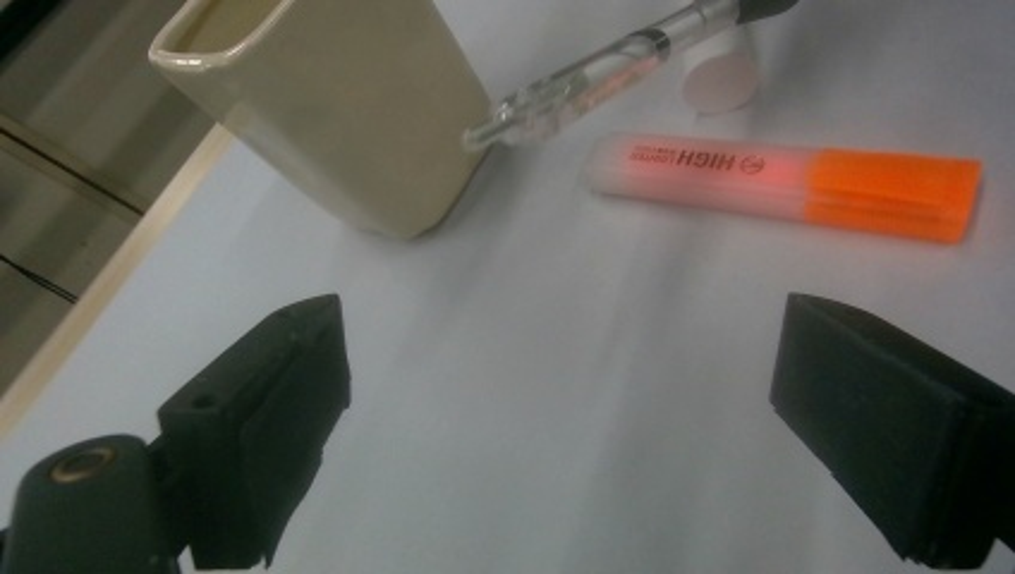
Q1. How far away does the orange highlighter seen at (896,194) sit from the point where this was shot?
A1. 0.146 m

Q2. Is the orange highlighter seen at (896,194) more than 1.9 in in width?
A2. no

